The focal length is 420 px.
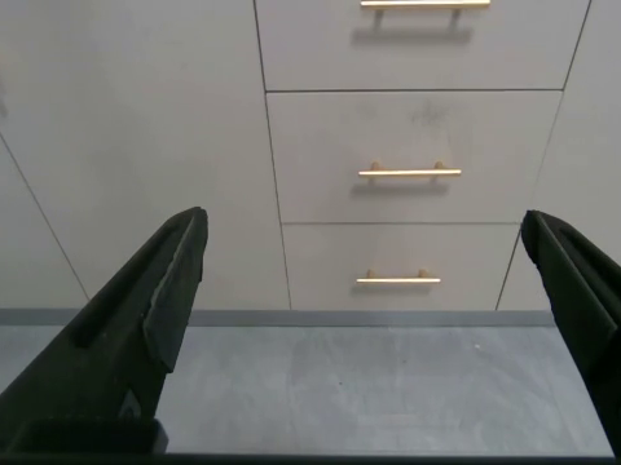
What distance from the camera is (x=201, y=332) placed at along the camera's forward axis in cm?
88.4

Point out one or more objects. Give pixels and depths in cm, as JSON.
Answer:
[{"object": "drawers", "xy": [412, 154], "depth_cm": 61.7}]

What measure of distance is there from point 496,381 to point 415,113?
0.501 meters

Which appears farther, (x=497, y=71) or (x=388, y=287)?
(x=388, y=287)

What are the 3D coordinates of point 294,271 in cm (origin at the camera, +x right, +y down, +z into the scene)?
(-3.0, 7.4, 79.9)

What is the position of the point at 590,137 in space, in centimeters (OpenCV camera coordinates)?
(40.1, -13.6, 57.7)

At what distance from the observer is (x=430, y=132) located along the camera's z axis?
1.938ft

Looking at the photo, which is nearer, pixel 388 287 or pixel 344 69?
pixel 344 69

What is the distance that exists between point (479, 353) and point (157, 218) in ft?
2.090

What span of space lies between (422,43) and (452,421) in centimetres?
59.1

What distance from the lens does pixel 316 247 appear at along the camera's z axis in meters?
0.754

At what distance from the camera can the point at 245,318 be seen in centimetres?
89.1

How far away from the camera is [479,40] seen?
0.507 m

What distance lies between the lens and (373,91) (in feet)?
1.838

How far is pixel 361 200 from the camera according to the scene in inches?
26.76

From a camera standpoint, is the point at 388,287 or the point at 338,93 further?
the point at 388,287

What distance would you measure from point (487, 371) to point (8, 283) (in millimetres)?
951

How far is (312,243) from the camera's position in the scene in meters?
0.748
